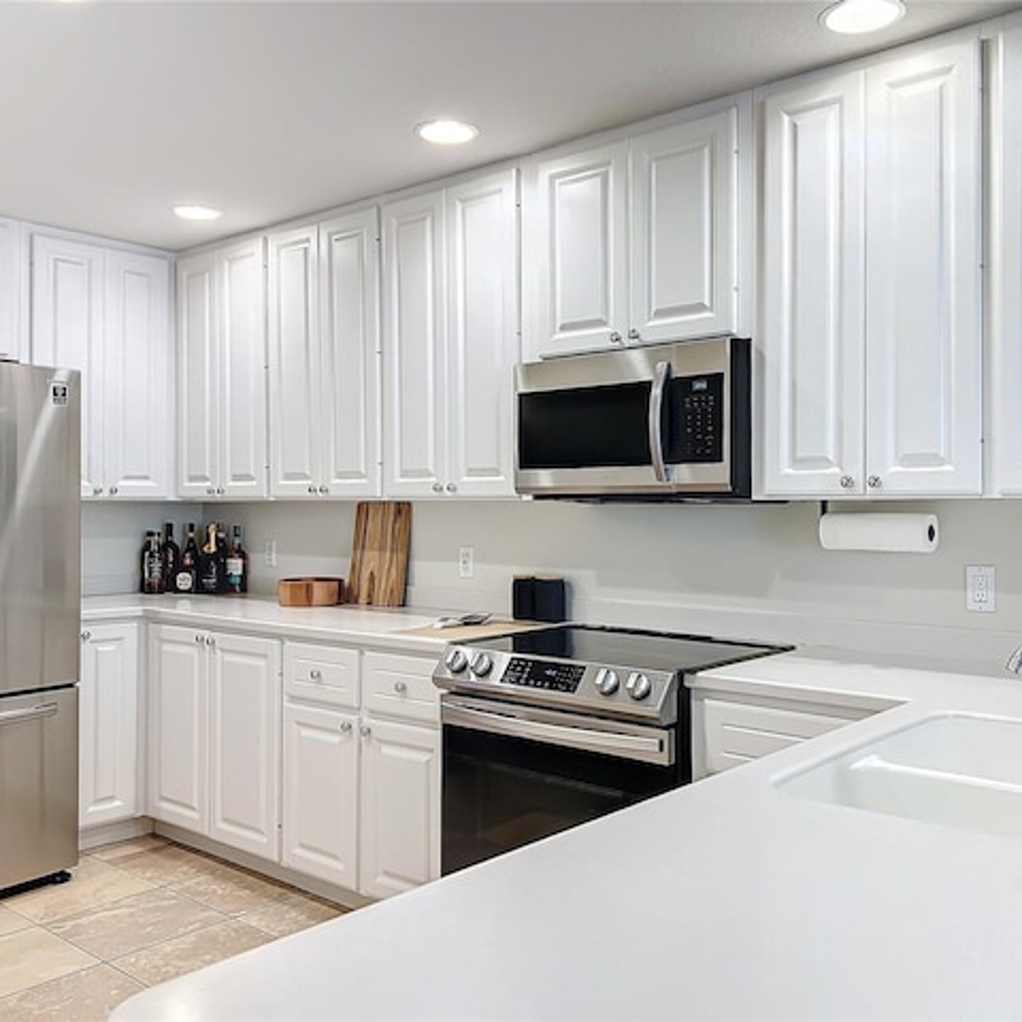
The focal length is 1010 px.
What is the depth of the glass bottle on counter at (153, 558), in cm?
448.8
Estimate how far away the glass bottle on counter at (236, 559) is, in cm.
450.4
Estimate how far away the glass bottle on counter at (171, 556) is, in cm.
453.9
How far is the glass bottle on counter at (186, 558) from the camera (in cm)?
452.3
